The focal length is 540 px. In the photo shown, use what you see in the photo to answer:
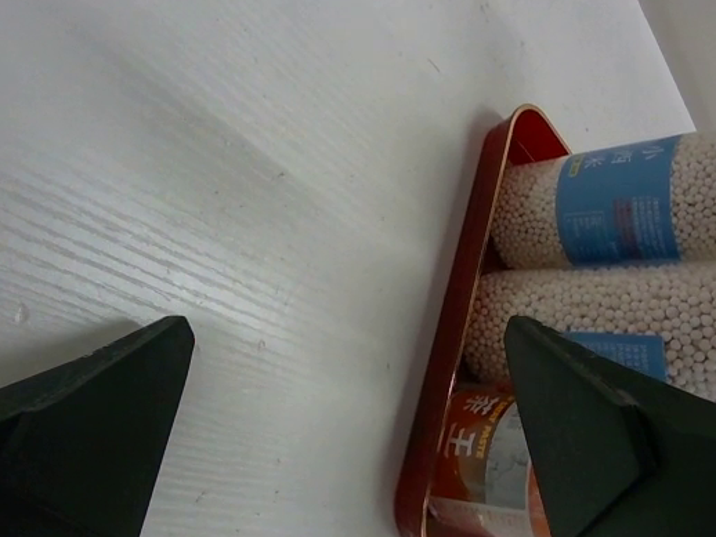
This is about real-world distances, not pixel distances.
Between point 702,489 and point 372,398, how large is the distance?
0.165m

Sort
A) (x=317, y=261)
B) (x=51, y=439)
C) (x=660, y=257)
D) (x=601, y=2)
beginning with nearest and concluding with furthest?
1. (x=51, y=439)
2. (x=317, y=261)
3. (x=660, y=257)
4. (x=601, y=2)

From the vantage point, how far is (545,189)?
0.856 ft

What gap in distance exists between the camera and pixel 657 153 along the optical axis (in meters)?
0.228

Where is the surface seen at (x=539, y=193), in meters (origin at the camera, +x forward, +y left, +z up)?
(0.263, -0.089, 0.037)

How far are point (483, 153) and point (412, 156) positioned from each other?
0.058m

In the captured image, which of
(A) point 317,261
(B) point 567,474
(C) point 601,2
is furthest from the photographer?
(C) point 601,2

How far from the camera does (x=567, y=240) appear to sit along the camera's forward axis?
25.6cm

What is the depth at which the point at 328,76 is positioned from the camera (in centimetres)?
21.4

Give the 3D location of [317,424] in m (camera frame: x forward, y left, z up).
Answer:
(0.202, 0.015, -0.059)

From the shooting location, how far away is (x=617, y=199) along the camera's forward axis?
0.234 m

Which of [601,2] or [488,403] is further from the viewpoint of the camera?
[601,2]

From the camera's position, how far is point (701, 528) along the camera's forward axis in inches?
2.56

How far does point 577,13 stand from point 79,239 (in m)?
0.390

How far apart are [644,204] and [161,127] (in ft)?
0.633

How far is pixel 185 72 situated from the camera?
0.560 ft

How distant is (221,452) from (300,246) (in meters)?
0.076

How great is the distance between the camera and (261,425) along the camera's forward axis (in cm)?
18.5

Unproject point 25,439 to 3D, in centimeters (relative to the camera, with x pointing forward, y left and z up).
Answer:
(7.8, 4.8, -2.5)

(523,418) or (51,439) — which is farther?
(523,418)

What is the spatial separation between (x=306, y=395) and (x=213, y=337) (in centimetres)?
4.5

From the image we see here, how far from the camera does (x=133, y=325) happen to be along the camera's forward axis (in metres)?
0.156
